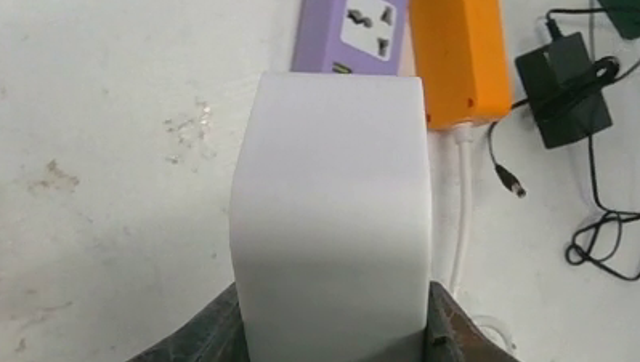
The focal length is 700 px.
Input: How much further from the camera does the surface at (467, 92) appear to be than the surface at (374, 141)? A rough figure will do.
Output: The surface at (467, 92) is farther by 12 inches.
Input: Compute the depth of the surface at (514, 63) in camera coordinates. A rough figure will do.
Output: I'd estimate 20 inches.
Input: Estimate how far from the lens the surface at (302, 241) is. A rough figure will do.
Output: Roughly 4 inches from the viewpoint.
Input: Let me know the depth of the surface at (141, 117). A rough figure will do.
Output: Its depth is about 14 inches.
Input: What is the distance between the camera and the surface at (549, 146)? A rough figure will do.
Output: About 19 inches.
